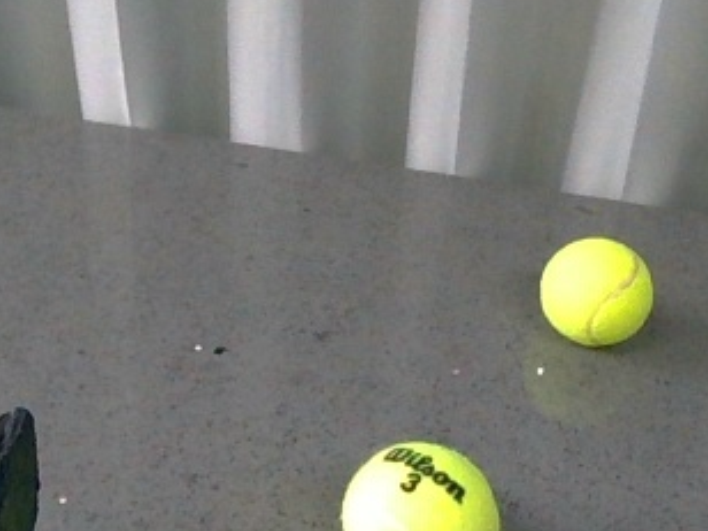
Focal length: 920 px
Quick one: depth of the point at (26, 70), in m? Around 0.806 metres.
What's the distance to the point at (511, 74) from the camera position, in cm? Around 70.5 centimetres.
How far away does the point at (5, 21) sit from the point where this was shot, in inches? Around 30.8 inches.
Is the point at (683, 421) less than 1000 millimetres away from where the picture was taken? Yes.
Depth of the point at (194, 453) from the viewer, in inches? Around 18.6 inches.
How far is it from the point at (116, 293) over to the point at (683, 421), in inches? Around 13.9 inches.
